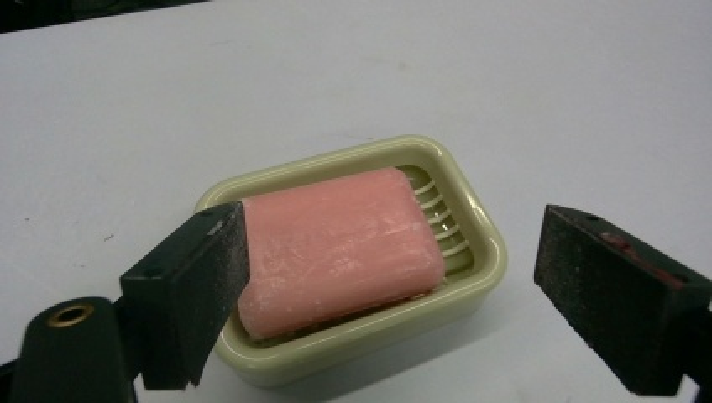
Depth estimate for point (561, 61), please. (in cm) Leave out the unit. 27.2
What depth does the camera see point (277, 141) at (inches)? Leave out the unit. 8.5
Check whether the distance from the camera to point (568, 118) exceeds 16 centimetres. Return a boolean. true
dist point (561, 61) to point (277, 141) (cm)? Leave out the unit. 22.0
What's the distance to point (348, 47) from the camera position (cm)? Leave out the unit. 26.6
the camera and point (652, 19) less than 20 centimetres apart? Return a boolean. false
